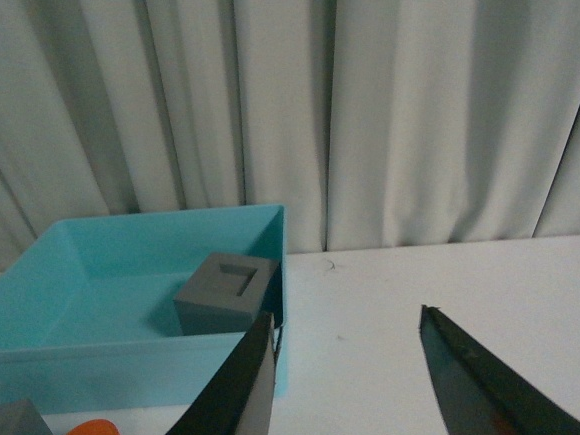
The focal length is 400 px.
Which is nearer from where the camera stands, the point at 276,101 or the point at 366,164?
the point at 276,101

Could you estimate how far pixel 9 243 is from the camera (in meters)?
0.607

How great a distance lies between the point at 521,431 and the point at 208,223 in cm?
51.2

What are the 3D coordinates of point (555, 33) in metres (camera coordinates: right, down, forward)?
(0.293, -0.203, 0.435)

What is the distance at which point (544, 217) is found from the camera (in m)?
0.592

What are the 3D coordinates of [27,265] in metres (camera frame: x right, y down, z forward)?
(-0.313, 0.057, 0.477)

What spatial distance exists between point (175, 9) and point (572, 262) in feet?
1.989

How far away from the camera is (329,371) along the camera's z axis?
0.423 meters

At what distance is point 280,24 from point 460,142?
0.913ft

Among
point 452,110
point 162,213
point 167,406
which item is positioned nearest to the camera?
point 167,406

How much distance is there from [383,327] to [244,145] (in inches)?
11.18

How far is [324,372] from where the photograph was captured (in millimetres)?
422

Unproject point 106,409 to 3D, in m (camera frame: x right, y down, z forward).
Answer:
(-0.186, 0.195, 0.399)

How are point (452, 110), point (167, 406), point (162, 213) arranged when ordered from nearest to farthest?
1. point (167, 406)
2. point (452, 110)
3. point (162, 213)

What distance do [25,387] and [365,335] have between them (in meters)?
0.349

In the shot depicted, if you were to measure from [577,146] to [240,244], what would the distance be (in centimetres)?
47.0

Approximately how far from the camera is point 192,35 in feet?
1.408

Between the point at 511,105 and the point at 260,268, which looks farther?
the point at 511,105

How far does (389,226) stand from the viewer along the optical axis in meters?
0.592

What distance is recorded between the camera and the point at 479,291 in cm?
51.5

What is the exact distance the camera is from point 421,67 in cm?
46.7

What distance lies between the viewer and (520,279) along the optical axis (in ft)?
1.733

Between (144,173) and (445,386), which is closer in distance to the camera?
(445,386)
